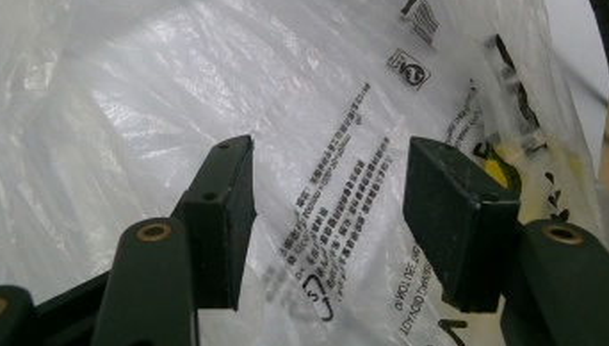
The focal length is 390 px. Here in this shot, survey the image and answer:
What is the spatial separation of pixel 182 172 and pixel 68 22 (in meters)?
0.065

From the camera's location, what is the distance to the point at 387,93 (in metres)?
0.188

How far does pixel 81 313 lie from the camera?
6.5cm

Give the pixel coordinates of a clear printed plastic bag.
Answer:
(182, 82)

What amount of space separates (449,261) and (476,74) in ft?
0.565

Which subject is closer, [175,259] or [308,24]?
[175,259]

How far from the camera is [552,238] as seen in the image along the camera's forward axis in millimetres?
72

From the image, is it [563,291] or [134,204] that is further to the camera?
[134,204]

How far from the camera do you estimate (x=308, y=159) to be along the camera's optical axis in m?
0.156

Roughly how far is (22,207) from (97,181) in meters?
0.021

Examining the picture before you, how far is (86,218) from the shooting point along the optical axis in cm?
11.4

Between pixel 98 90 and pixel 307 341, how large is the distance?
0.362 feet

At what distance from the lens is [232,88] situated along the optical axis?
0.150m

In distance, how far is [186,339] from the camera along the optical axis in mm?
49

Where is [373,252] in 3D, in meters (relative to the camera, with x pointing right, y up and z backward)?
(0.027, -0.031, -0.156)

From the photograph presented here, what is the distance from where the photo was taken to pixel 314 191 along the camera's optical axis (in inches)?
6.01

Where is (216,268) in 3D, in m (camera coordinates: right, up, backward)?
(-0.017, -0.019, -0.075)

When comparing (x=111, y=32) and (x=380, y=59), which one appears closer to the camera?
(x=111, y=32)
